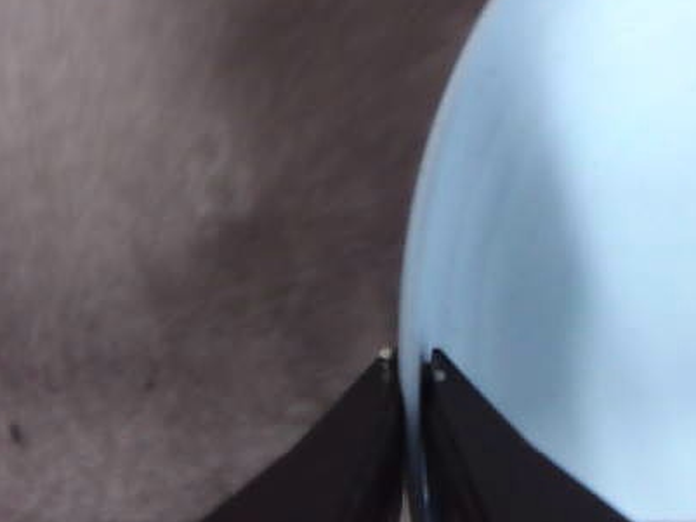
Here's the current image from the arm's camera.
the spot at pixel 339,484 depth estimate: 8.9 centimeters
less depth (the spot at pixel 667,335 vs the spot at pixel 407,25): the spot at pixel 667,335
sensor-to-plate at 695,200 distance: 16.7 centimeters
